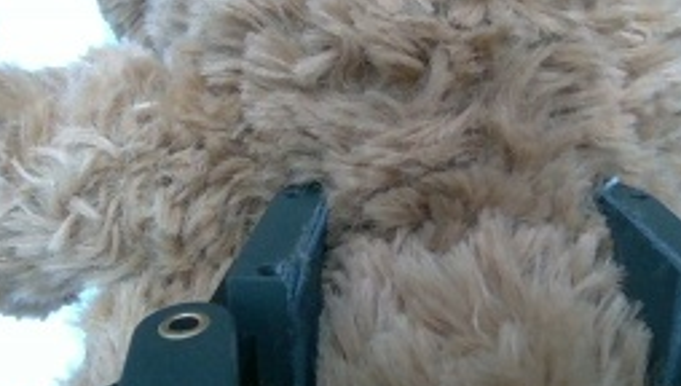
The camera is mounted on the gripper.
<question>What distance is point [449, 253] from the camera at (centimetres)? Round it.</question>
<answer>9</answer>
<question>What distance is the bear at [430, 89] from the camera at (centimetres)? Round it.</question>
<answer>9</answer>
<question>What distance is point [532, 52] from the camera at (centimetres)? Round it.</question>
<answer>9</answer>
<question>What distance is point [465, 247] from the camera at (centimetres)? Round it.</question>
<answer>9</answer>
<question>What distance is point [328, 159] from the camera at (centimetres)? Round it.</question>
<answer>9</answer>
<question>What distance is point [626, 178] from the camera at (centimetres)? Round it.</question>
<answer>9</answer>
